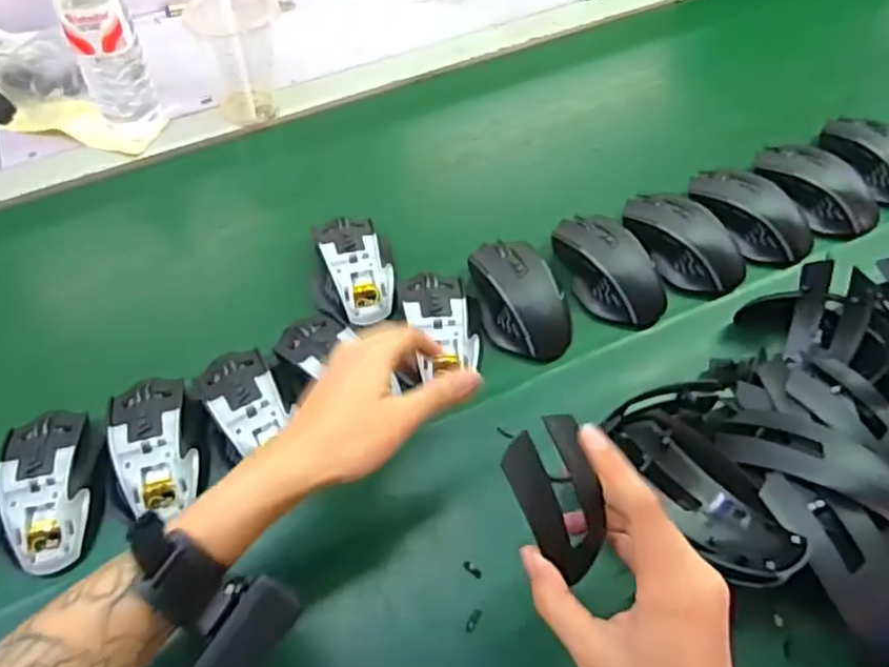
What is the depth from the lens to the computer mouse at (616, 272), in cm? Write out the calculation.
Opposite edges: (580, 217), (639, 330)
Real span across the line of sight ≈ 11.3 cm
Span in the image = √((639 - 580)² + (330 - 217)²) = 127 px
Focal length ≈ 670 px
Depth = focal length × real span / span in the image = 670 × 11.3 / 127 = 59.6 cm
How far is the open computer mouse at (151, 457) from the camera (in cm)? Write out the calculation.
Opposite edges: (162, 379), (163, 520)
Real span across the line of sight ≈ 10.7 cm
Span in the image = √((163 - 162)² + (520 - 379)²) = 141 px
Depth = focal length × real span / span in the image = 670 × 10.7 / 141 = 50.8 cm
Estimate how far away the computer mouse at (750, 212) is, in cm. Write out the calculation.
Opposite edges: (716, 169), (799, 262)
Real span across the line of sight ≈ 11.6 cm
Span in the image = √((799 - 716)² + (262 - 169)²) = 125 px
Depth = focal length × real span / span in the image = 670 × 11.6 / 125 = 62.2 cm
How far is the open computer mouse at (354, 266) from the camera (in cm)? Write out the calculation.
Opposite edges: (354, 218), (354, 328)
Real span across the line of sight ≈ 10.0 cm
Span in the image = 328 - 218 = 110 px
Depth = focal length × real span / span in the image = 670 × 10.0 / 110 = 60.9 cm
